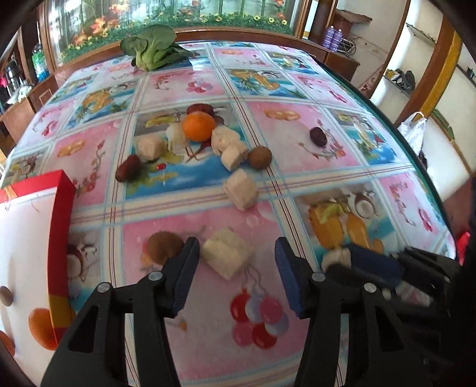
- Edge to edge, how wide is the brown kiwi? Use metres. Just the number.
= 0.023
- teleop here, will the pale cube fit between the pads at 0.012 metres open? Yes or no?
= no
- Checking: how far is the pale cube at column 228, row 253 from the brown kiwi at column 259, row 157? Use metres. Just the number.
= 0.087
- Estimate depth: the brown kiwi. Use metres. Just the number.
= 0.152
